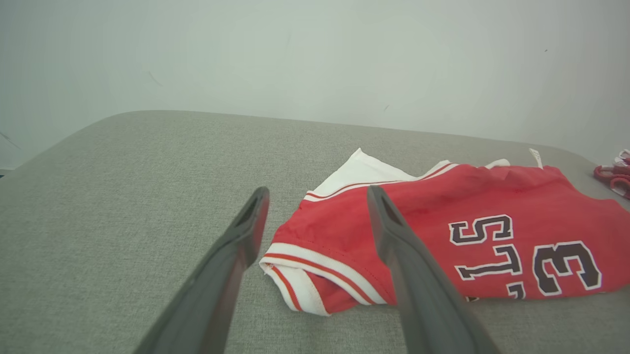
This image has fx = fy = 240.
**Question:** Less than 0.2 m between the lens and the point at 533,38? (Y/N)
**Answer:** N

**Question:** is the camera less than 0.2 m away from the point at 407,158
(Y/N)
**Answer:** N

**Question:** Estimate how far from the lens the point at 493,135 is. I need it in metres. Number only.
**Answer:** 0.692

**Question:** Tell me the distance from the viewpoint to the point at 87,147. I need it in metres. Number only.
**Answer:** 0.316

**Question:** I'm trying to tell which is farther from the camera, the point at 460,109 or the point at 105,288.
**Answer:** point at 460,109

